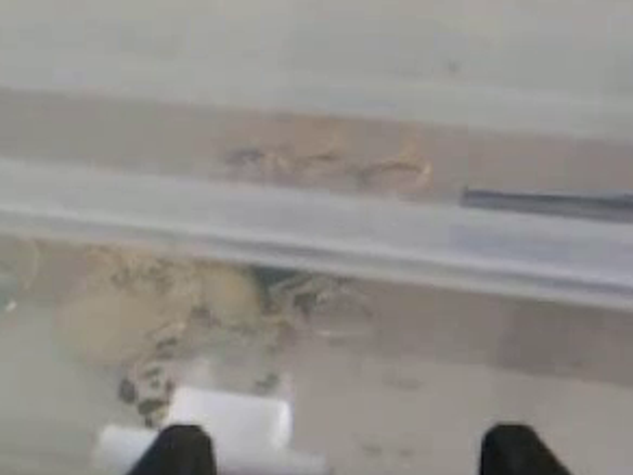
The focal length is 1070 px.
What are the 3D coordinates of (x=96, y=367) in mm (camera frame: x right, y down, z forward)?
(-38, 22, 186)

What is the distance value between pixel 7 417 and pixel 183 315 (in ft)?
0.110

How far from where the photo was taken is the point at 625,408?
168 mm

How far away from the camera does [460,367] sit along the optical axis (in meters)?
0.178

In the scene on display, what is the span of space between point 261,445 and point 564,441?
0.053 m

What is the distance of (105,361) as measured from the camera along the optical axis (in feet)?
0.612

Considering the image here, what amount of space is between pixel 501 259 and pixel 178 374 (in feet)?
0.279

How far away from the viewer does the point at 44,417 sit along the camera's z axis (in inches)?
7.11

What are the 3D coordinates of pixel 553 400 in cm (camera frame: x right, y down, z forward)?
(3.8, 2.6, 17.1)

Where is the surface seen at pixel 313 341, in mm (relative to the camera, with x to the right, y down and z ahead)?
(-1, 18, 185)

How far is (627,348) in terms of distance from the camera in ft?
0.579

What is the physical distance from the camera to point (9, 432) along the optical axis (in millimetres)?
180

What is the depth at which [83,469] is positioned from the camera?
6.79 inches

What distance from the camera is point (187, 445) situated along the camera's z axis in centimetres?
10.8

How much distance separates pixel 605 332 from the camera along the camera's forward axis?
18.0 centimetres
